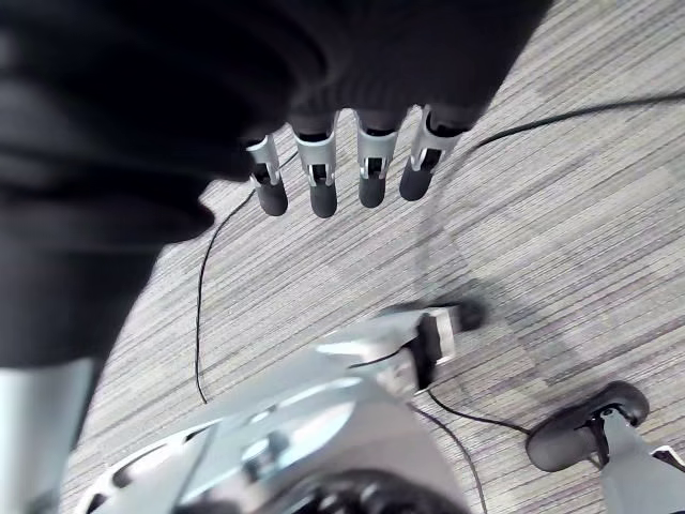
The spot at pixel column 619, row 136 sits 51.3 cm from the camera.
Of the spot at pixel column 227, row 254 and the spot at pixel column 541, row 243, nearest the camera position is the spot at pixel column 541, row 243.
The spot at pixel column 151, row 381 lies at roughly 76.4 cm from the camera.
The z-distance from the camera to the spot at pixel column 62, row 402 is 10.9 cm.
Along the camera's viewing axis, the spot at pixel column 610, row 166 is 51.6 cm out.
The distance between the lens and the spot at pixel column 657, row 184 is 49.9 cm.
